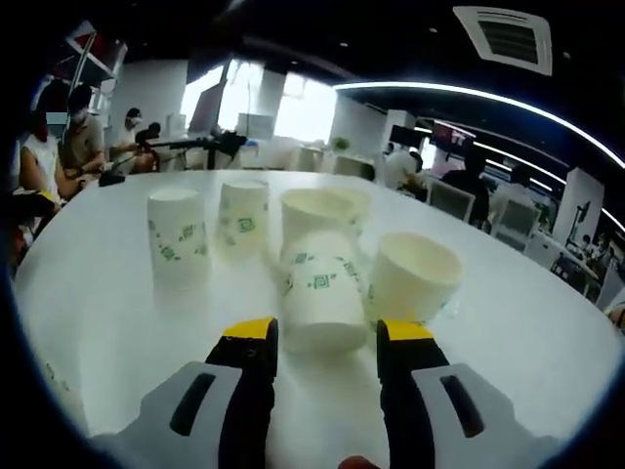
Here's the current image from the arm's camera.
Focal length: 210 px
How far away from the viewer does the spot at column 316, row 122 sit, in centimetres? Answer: 500.9
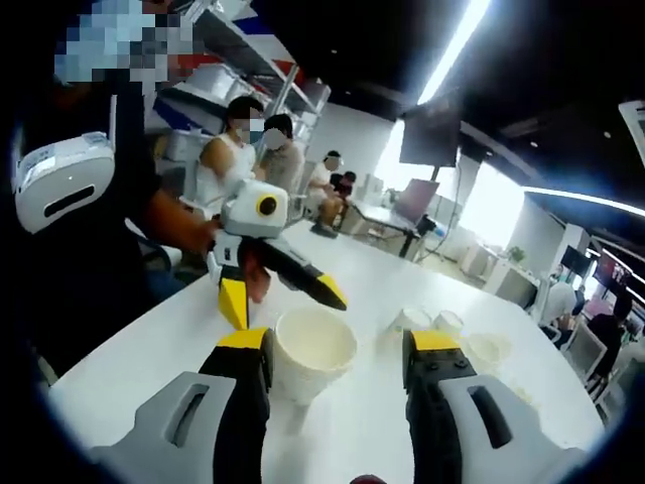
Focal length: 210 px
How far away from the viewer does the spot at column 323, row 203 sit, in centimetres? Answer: 281.1
